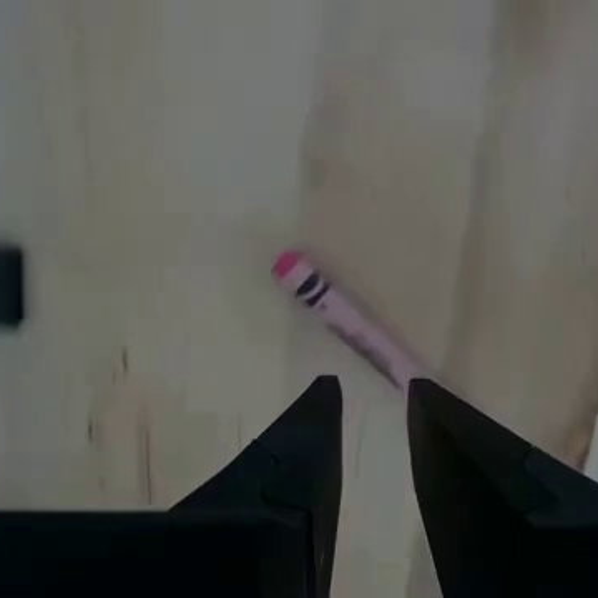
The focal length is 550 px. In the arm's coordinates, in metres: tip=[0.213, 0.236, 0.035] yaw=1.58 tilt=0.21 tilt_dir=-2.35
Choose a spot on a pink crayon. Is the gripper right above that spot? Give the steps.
Pink crayon: pixel (308, 284)
Going straight down, the gripper lands at: (389, 333)
Error right in the picture ≈ -0.023 m
Error up in the picture ≈ 0.014 m
Picture right, in the arm's axes = (cos(yaw), sin(yaw)) = (cos(1.58), sin(1.58)) = (-0.009, 1.000)
Picture up, in the arm's axes = (-sin(yaw), cos(yaw)) = (-1.000, -0.009)
Move = error right * picture right + error up * picture up = -0.023 * (-0.009, 1.000) + 0.014 * (-1.000, -0.009) = (-0.014, -0.023) m
New position = tip + move = (0.213, 0.236) + (-0.014, -0.023) = (0.199, 0.213) m
Distance to move = sqrt((-0.014)^2 + (-0.023)^2) = 0.027 m
Lined up (within 0.02 m)? 0.027 >= 0.02, so no
